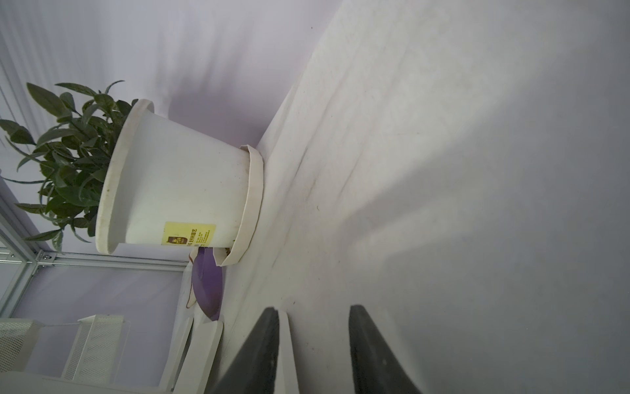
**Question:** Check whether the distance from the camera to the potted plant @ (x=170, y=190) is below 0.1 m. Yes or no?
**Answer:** No

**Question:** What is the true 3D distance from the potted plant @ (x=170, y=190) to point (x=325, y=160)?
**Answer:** 0.162 m

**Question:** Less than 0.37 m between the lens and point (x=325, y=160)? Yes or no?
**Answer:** Yes

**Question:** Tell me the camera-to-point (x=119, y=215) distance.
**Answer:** 0.203 m

